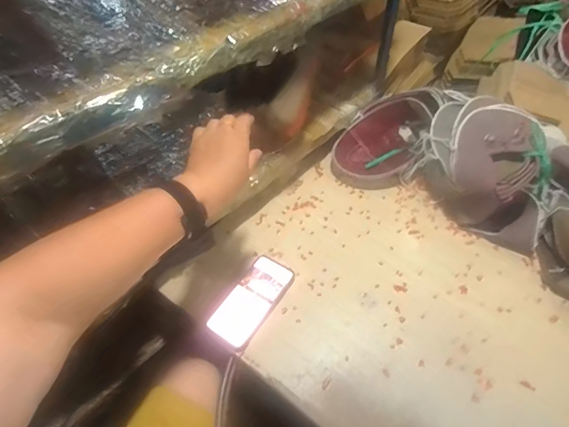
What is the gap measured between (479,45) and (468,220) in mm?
830

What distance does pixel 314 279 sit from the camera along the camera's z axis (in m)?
0.694

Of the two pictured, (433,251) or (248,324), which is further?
(433,251)

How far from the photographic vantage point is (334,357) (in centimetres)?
60.6

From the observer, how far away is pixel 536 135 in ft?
2.290

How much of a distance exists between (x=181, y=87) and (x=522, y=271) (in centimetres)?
64.8

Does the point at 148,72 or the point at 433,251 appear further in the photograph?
the point at 433,251

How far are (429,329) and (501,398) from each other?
130 millimetres

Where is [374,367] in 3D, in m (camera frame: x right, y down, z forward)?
(0.137, 0.234, 0.595)

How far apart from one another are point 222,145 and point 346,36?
682mm

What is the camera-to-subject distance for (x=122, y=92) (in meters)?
0.456

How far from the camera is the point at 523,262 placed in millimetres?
709

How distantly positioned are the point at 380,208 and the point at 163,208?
0.500 meters

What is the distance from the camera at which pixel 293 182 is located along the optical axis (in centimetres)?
85.1

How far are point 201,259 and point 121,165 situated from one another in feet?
0.866

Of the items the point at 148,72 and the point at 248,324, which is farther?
the point at 248,324

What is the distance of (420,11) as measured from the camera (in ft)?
3.809

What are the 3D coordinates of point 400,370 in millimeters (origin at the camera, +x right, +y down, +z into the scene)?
(174, 236, 591)

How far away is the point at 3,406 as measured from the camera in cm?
26.8

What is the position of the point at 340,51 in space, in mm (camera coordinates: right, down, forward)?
(143, -414, 1004)

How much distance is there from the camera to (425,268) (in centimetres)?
69.7

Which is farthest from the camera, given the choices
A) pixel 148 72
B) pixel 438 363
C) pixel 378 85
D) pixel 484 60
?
pixel 484 60

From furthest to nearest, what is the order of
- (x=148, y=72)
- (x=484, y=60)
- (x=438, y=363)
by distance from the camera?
(x=484, y=60), (x=438, y=363), (x=148, y=72)
